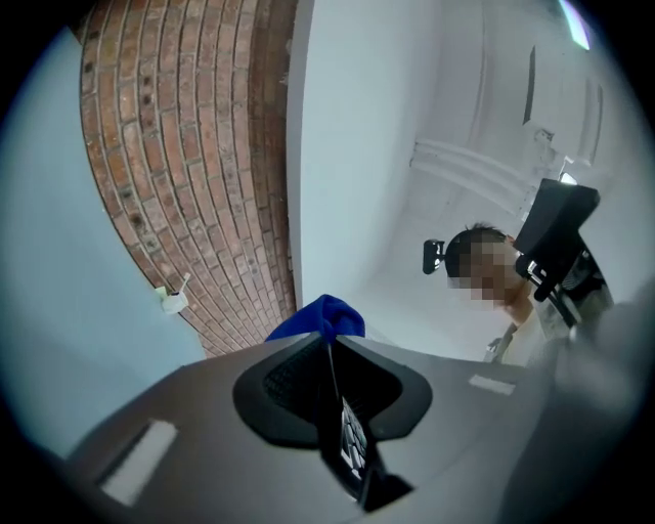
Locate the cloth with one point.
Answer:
(321,316)

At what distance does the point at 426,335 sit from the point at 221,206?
2402 mm

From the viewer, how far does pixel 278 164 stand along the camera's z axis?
0.598 meters

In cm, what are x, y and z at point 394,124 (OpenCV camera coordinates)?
(46.7, -94.5, 81.8)

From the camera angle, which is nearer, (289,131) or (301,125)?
(301,125)

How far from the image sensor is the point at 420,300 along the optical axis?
211.9 cm

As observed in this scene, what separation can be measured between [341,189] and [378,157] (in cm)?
41.0

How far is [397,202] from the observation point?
1594 mm

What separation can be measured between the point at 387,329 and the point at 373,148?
6.287 ft

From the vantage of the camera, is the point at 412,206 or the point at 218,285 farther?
the point at 412,206

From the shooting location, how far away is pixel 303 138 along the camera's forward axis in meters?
0.474

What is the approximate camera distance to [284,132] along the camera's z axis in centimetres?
52.6

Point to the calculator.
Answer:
(347,434)

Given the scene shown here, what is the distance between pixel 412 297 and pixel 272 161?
2.435 m

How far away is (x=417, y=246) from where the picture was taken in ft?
6.589

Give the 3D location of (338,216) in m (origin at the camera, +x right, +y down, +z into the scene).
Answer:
(0.066, -0.260, 0.902)

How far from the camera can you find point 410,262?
85.91 inches

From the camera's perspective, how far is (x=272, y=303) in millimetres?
1094

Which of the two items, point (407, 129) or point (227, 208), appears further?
point (407, 129)
